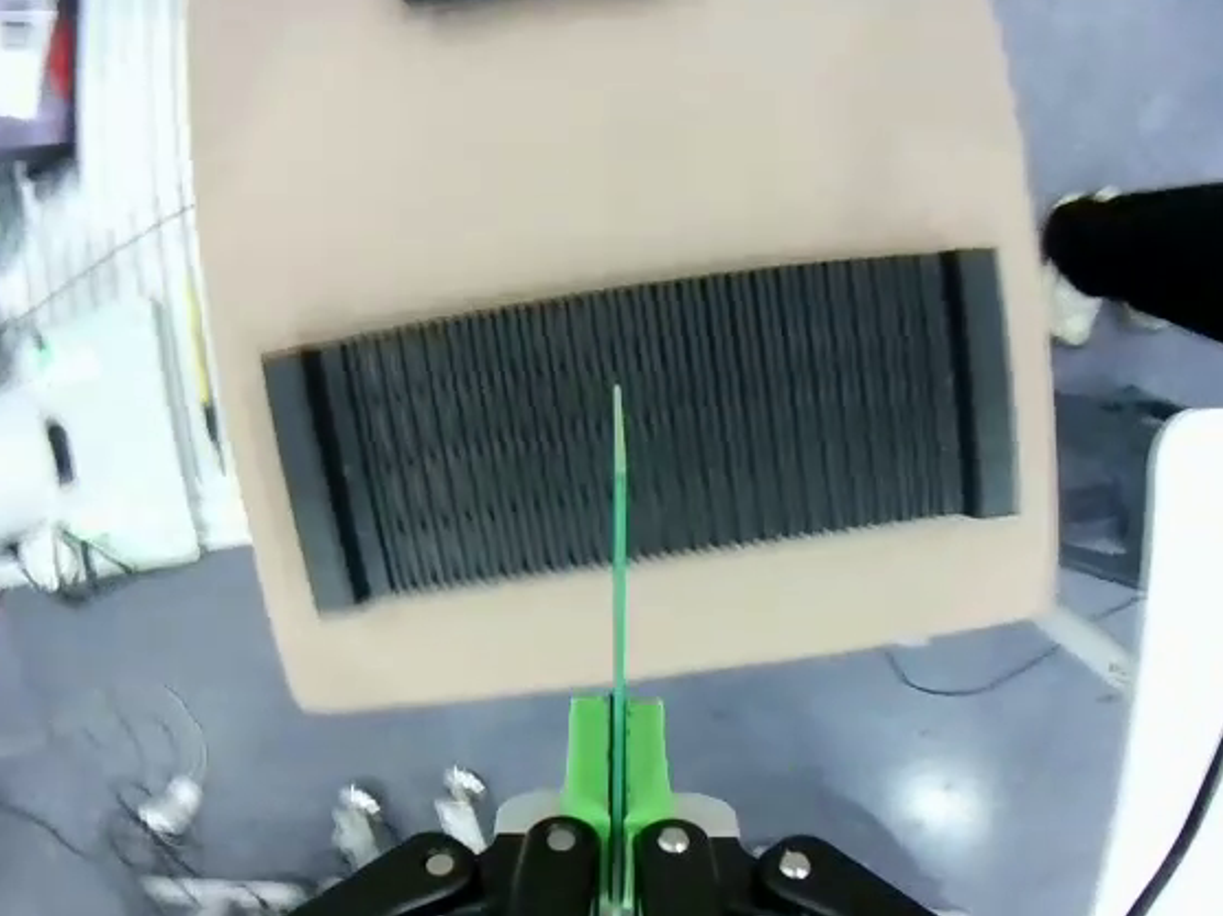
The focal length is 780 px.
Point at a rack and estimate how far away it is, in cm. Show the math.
Location: (782, 455)
Opposite edges: (625, 288), (663, 554)
Apparent span = sqrt((663 - 625)**2 + (554 - 288)**2) = 269 px
Actual span ~ 17.5 cm
Distance from the camera = focal length * actual span / apparent span = 780 * 17.5 / 269 = 50.7 cm
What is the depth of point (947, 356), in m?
0.478
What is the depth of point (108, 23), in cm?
56.3
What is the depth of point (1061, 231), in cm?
108.4
